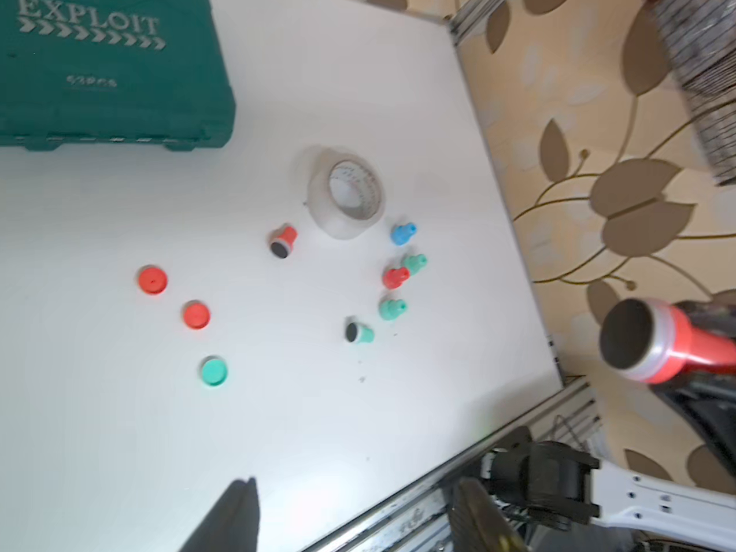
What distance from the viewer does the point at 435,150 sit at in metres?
0.68

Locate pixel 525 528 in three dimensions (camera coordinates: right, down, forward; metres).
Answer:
(0.231, 0.348, 0.572)

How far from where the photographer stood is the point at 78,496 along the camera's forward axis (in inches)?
12.50

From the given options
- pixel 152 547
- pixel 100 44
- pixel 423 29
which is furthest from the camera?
pixel 423 29

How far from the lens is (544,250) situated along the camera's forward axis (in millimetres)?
793

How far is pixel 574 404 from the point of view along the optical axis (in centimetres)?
71.5

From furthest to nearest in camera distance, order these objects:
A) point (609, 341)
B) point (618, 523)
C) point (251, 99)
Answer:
1. point (251, 99)
2. point (618, 523)
3. point (609, 341)

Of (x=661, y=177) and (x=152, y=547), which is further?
(x=661, y=177)

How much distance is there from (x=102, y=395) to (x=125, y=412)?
0.03 meters

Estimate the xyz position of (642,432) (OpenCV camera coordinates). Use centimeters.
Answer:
(48.7, 26.1, 70.2)

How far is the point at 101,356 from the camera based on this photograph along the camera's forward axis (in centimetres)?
35.0

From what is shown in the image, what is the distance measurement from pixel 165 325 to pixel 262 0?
457 mm

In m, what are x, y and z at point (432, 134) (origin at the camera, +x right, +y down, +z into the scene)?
(0.113, -0.233, 0.688)

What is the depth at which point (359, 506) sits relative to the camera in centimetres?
44.8

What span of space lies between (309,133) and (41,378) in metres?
0.40

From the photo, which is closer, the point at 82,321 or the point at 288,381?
the point at 82,321

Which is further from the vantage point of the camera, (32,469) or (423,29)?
(423,29)

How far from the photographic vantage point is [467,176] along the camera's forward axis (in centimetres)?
71.1

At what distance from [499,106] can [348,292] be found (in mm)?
559

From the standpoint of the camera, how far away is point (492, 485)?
52.1 centimetres

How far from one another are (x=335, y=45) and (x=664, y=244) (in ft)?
1.98

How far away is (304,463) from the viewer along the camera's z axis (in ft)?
1.40

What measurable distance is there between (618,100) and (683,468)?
585mm
